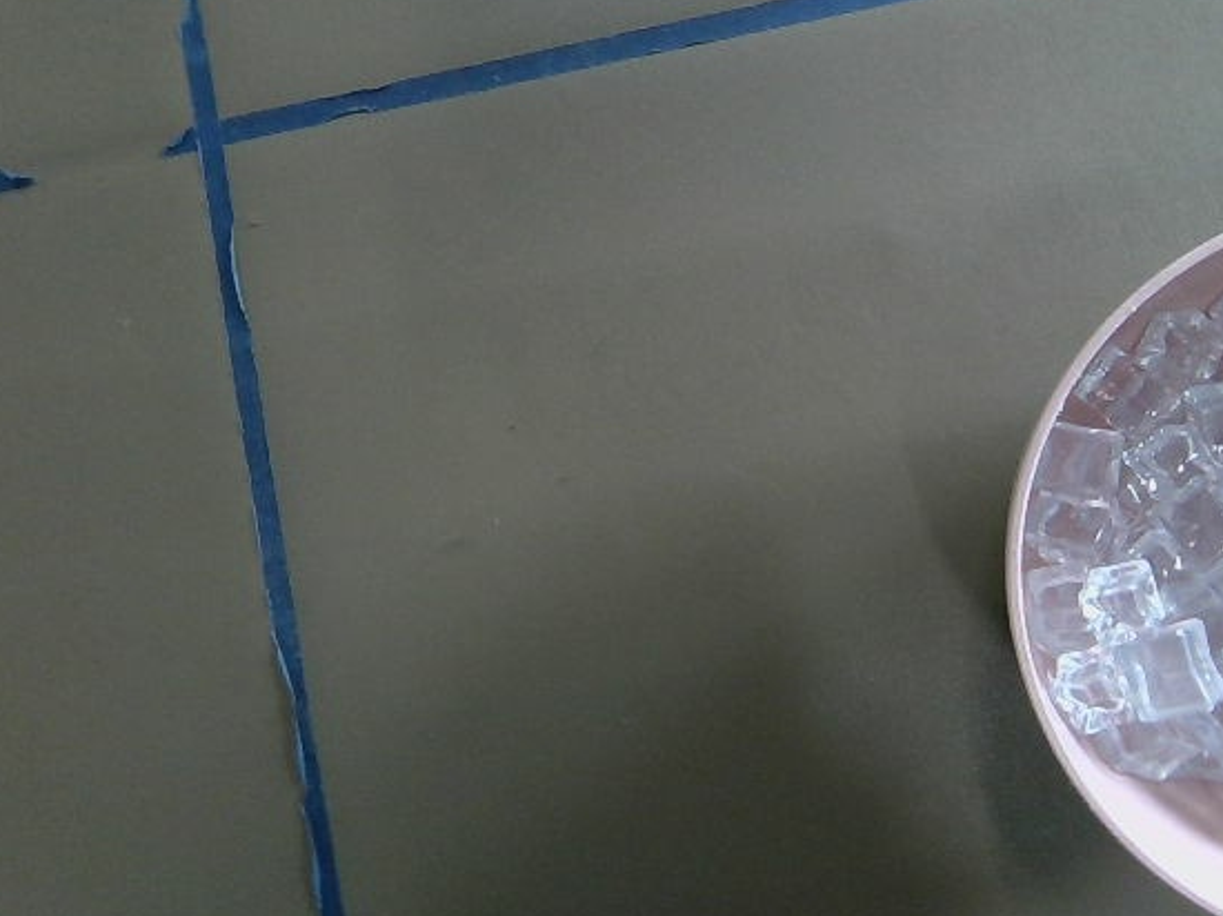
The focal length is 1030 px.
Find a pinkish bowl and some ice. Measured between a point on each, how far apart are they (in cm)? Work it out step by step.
Pinkish bowl: pixel (1188, 828), depth ~ 31.0 cm
Ice: pixel (1172, 681), depth ~ 30.5 cm
Difference in the image plane ~ 4.6 cm
Depth difference = 31.0 - 30.5 = 0.5 cm
Distance = sqrt(difference in the image plane**2 + depth difference**2) = sqrt(4.6**2 + 0.5**2) = 4.6 cm
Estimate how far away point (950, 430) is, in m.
0.373
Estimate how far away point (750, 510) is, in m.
0.378
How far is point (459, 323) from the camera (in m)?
0.388
